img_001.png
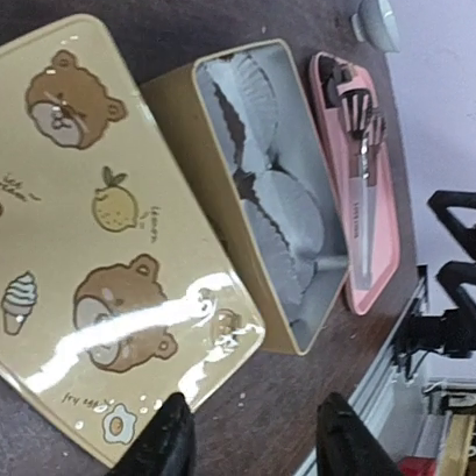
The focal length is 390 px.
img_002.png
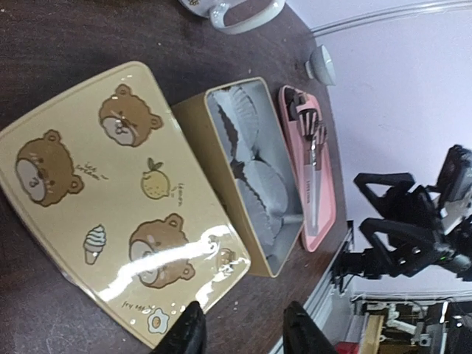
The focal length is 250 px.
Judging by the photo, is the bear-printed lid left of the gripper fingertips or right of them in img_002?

left

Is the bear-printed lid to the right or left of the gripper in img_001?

left

